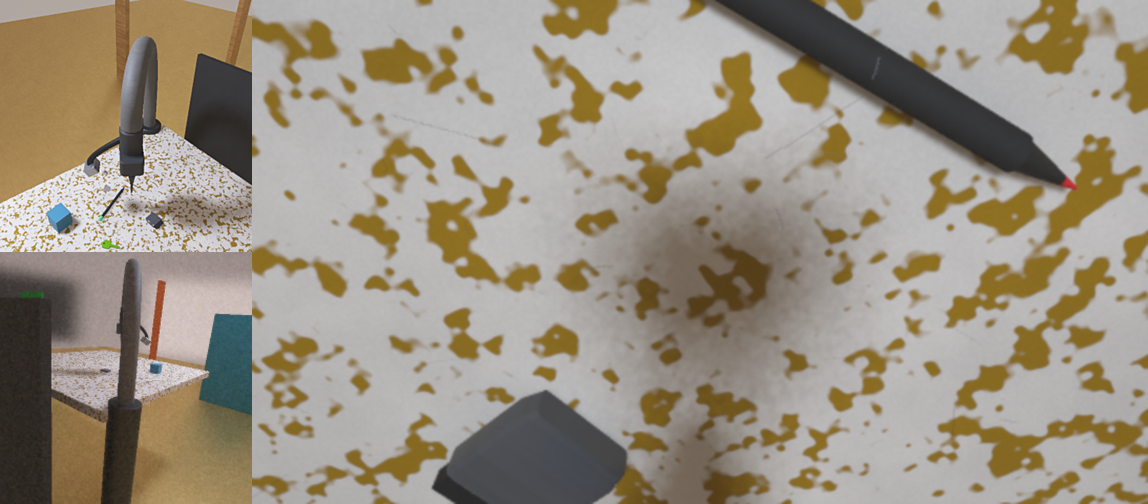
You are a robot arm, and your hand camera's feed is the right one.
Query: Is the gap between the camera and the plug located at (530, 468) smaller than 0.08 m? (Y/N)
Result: N
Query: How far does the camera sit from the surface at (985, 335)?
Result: Looks like 0.171 m.
